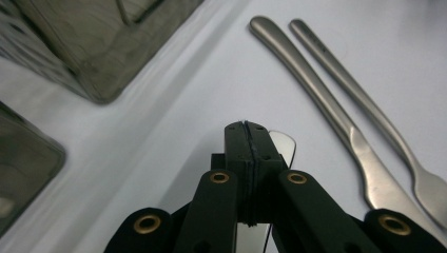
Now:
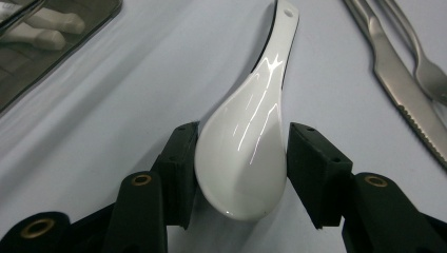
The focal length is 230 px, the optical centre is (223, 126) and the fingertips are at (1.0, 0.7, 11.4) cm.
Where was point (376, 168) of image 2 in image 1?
out of view
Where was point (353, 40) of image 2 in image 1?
[337, 160]
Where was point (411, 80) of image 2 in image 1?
[414, 206]
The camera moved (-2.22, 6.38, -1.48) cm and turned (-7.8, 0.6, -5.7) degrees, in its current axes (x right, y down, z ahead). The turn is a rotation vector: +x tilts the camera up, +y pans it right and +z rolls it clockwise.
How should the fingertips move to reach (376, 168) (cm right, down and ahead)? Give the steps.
In image 1: out of view, so can't triangulate
Depth by eye: about 12.3 cm
Right of the camera = (x - centre x) * depth / focal length = (376 - 223) * 12.3 / 230 = 8.2 cm
Down from the camera = (y - centre y) * depth / focal length = (168 - 126) * 12.3 / 230 = 2.2 cm
Offset = (right, down, depth) - fingertips = (8.2, 2.2, 12.3) - (1.0, 0.7, 11.4) = (7.2, 1.5, 0.9) cm
Between the fingers? no
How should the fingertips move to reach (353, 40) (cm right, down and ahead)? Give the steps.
In image 1: (337, 160)
Lens distortion: small
With the camera's turn undone = (337, 160) rotated by (7.8, -0.6, 5.7) degrees = (330, 139)
Disparity in y = 139 - 40 = 99 px
Pixels from centre = 139 - 126 = 13 px
Depth = (focal length * move down - pixels from centre * move ahead) / disparity = (230 * 6.38 - 13 * (-1.48)) / 99 = (1467.4 - (-19.24)) / 99 = 1486.64 / 99 = 15.0 cm
Right of the camera = (x - centre x) * depth / focal length = (353 - 223) * 15.0 / 230 = 8.5 cm
Down from the camera = (y - centre y) * depth / focal length = (40 - 126) * 15.0 / 230 = -5.6 cm
Offset = (right, down, depth) - fingertips = (8.5, -5.6, 15.0) - (1.0, 0.7, 11.4) = (7.5, -6.3, 3.6) cm
Between the fingers? no
